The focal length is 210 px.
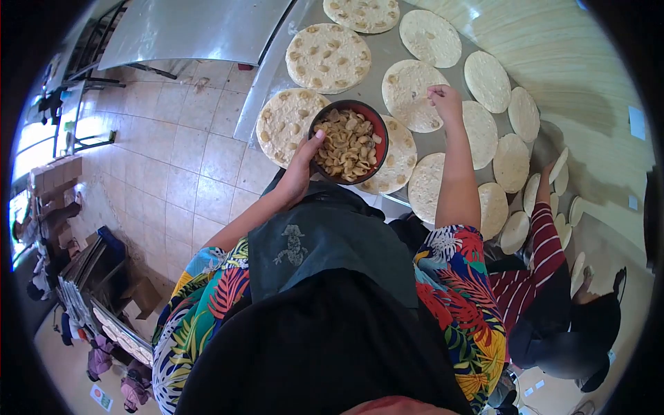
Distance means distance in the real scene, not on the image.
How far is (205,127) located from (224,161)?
0.277 m

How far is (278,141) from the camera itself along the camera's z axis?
0.463 meters

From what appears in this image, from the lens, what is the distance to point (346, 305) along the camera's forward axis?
17.6 cm

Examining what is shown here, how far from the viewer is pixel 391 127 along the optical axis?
472 millimetres

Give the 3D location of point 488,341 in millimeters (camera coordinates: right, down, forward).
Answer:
(151, 122, 144)

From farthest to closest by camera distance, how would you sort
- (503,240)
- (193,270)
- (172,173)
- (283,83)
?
(172,173), (503,240), (283,83), (193,270)

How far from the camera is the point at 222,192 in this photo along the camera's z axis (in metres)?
1.260

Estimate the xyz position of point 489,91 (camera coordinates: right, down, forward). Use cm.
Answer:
(46.6, -38.5, 43.1)

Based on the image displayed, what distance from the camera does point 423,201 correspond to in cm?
54.3

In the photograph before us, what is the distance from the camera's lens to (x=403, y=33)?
380 mm

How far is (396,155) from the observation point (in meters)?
0.501

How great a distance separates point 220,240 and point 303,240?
161 millimetres

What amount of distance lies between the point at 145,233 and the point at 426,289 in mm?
2059

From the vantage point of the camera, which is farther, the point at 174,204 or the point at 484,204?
the point at 174,204

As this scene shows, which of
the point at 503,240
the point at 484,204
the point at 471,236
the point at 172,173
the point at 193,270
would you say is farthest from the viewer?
the point at 172,173

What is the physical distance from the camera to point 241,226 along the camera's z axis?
317 mm

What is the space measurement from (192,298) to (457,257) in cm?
35.9

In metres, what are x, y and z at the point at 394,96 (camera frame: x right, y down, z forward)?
(0.142, -0.300, 0.447)

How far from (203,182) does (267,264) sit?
4.390ft

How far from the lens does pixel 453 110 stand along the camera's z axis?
34.6 centimetres

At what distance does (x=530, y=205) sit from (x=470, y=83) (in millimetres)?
598

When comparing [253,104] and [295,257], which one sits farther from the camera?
[253,104]

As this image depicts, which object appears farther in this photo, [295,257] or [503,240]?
[503,240]
